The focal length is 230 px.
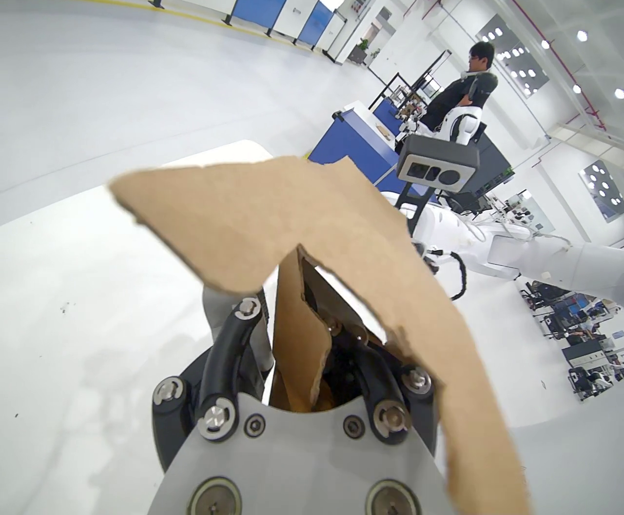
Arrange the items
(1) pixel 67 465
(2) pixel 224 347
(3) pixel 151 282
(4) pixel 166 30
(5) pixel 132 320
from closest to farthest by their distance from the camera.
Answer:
(2) pixel 224 347
(1) pixel 67 465
(5) pixel 132 320
(3) pixel 151 282
(4) pixel 166 30

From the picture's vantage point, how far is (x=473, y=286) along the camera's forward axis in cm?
347.7

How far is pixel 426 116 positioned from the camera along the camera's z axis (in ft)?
7.649

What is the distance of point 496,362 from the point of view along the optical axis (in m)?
2.699

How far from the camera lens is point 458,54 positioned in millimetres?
4960

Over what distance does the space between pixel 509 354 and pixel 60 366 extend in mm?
4287

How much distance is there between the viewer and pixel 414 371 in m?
0.074

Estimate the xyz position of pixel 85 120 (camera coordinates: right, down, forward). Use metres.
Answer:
(-1.192, -0.779, 1.176)

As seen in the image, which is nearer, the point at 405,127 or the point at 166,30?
the point at 405,127

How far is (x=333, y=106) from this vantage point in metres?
3.846

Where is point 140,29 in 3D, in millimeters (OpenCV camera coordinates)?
(-1522, -2179, 1950)

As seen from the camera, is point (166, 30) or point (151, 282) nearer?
point (151, 282)

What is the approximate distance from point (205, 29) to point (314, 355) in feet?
13.904

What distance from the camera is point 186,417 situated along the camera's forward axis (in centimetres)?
6.8

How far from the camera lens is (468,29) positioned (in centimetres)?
471.0

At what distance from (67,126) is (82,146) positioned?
0.154 metres

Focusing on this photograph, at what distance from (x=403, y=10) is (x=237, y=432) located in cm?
812.8

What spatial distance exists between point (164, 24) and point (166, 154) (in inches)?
85.07

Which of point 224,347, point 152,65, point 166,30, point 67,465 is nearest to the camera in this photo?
point 224,347

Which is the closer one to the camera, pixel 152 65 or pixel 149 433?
pixel 149 433

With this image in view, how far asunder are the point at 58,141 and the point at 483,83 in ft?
9.237

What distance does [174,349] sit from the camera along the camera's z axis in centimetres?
30.1

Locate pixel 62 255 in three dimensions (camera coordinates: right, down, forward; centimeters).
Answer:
(-30.6, -1.0, 27.7)
